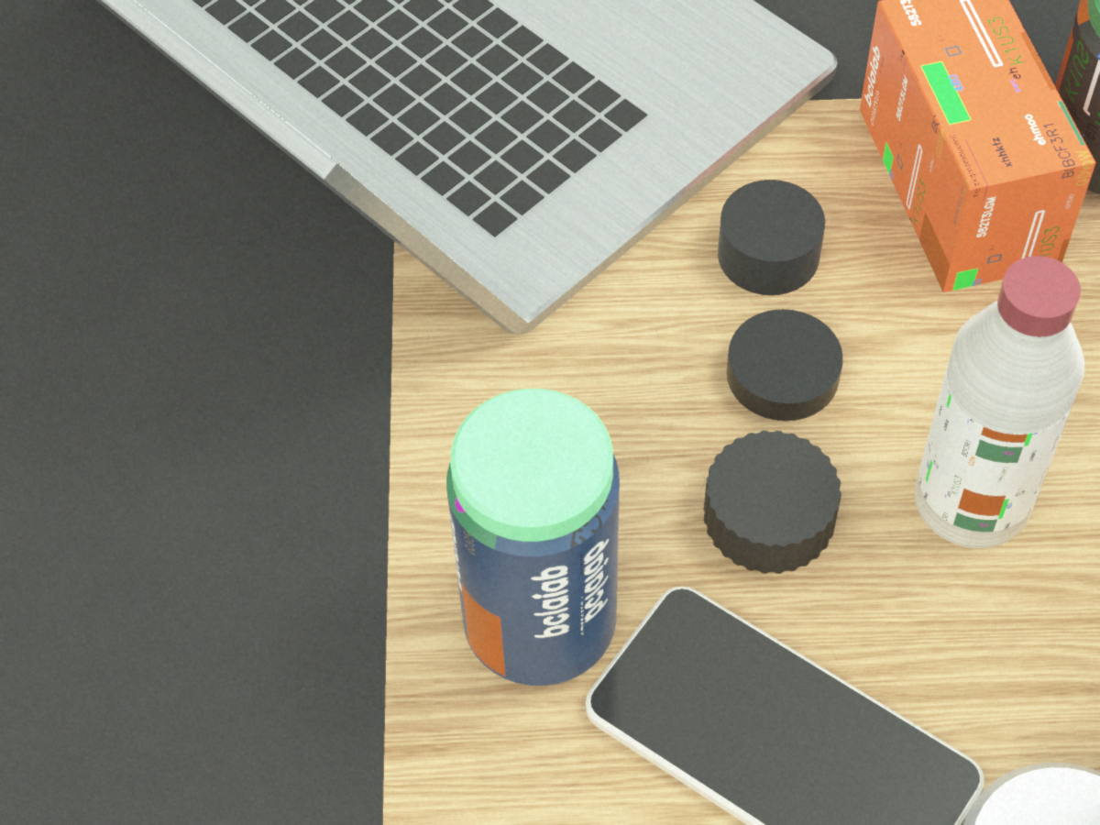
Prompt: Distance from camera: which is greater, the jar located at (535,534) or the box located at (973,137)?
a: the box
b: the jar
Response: a

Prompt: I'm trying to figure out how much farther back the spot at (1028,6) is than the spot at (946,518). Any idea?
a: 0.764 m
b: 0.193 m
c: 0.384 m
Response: b

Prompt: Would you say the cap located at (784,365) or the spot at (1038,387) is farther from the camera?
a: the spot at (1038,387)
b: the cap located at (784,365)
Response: b

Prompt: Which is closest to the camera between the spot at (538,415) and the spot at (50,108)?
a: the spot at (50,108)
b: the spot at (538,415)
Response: b

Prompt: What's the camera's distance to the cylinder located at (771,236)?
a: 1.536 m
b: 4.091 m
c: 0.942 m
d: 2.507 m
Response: c

